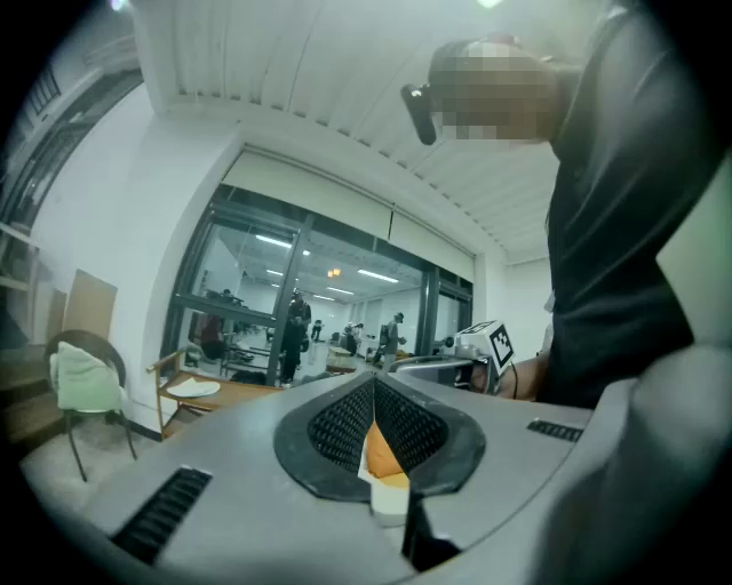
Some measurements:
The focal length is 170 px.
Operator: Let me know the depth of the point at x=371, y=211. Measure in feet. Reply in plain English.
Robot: The scene depth at the point at x=371, y=211 is 5.8 feet.
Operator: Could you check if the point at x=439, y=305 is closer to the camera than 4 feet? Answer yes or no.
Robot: no
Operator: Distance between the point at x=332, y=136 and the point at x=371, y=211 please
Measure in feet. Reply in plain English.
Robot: Straight-line distance, the point at x=332, y=136 to the point at x=371, y=211: 2.9 feet.
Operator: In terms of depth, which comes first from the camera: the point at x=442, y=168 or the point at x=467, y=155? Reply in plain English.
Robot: Between the point at x=467, y=155 and the point at x=442, y=168, the nearer to the camera turns out to be the point at x=467, y=155.
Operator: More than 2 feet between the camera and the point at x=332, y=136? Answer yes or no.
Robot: yes
